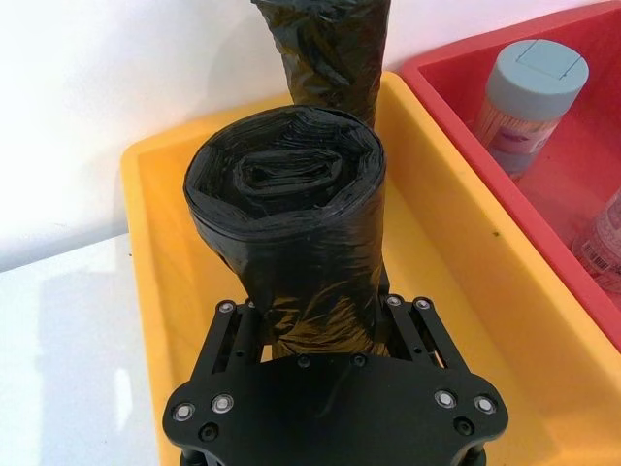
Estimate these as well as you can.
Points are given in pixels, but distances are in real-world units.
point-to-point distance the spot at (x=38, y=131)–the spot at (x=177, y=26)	10 cm
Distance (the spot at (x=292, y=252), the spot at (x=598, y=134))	33 cm
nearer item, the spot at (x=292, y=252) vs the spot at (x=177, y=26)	The spot at (x=292, y=252)
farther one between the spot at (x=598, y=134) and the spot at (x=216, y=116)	The spot at (x=598, y=134)
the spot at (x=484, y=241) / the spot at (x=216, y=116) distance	17 cm
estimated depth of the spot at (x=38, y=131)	21 cm
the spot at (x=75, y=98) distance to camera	21 cm
